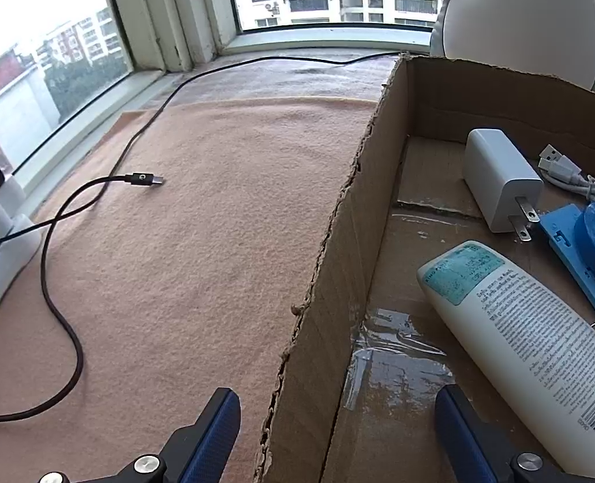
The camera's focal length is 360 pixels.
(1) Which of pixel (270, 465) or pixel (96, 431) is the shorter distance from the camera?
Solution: pixel (270, 465)
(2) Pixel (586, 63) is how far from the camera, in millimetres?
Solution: 219
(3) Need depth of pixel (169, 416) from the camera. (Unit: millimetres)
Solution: 132
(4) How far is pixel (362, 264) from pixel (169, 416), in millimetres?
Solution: 103
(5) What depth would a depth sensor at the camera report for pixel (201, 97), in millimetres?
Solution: 367
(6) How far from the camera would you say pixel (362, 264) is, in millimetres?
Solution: 135
